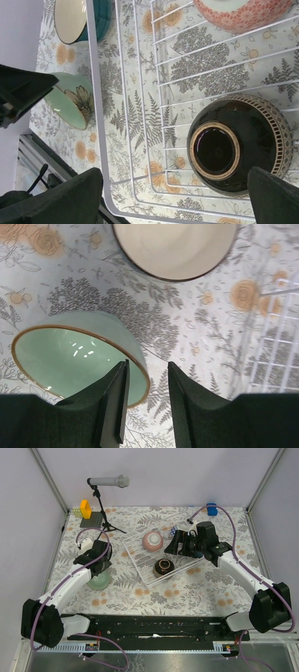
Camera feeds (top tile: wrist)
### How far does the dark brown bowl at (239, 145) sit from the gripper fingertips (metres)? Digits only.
0.094

